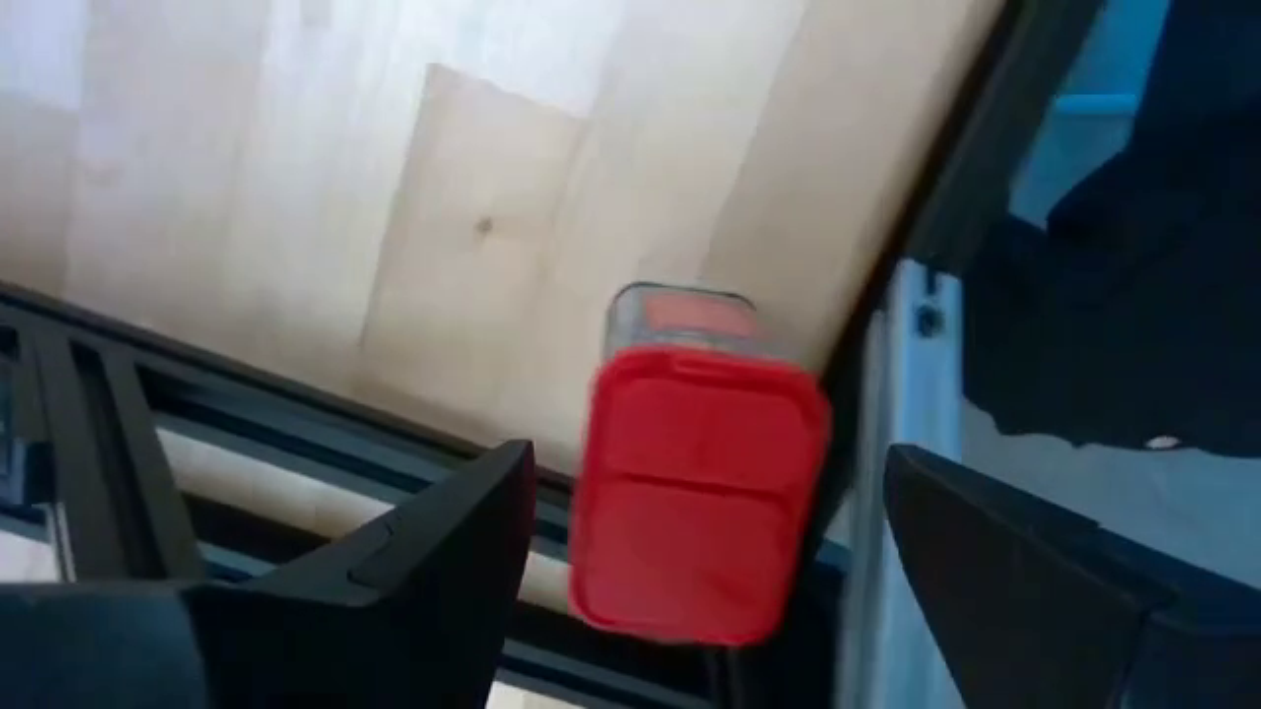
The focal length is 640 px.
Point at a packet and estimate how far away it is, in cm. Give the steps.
Location: (694, 483)
Edge pixels: (584, 450), (816, 486)
Size in pixels = sqrt((816 - 584)**2 + (486 - 450)**2) = 235 px
True size ~ 5.2 cm
Distance from the camera = focal length * true size / size in pixels = 640 * 5.2 / 235 = 14.2 cm
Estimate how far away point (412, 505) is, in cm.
7.9
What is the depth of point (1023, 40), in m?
0.18
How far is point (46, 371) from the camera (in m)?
0.17
